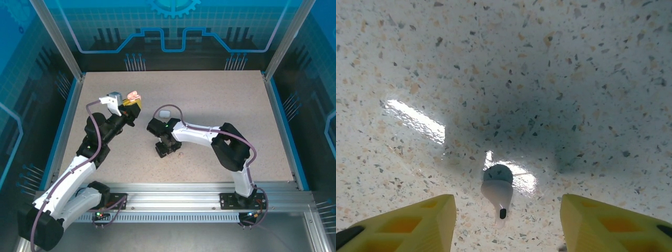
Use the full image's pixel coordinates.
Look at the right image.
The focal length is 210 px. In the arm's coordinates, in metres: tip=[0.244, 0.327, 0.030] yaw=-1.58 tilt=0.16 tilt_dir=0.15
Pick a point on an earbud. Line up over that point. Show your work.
Earbud: pixel (497, 193)
Spot straight below the gripper: (508, 190)
Gap right in the picture ≈ -0.006 m
Gap up in the picture ≈ -0.001 m
Picture right, in the arm's axes = (cos(yaw), sin(yaw)) = (cos(-1.58), sin(-1.58)) = (-0.009, -1.000)
Picture up, in the arm's axes = (-sin(yaw), cos(yaw)) = (1.000, -0.009)
Move = gap right * picture right + gap up * picture up = -0.006 * (-0.009, -1.000) + (-0.001) * (1.000, -0.009) = (-0.001, 0.006) m
New position = tip + move = (0.244, 0.327) + (-0.001, 0.006) = (0.243, 0.333) m
Length of the move = sqrt((-0.001)^2 + 0.006^2) = 0.006 m
Lined up to begin with (within 0.02 m)? 0.006 < 0.02, so yes
